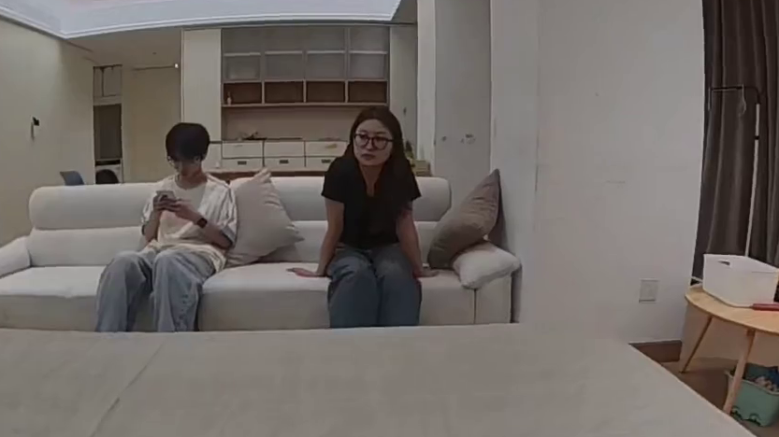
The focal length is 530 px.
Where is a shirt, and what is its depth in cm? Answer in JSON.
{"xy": [369, 218], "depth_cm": 219.8}
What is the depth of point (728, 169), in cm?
318.4
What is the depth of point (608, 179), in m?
1.941
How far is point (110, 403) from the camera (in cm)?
85.7
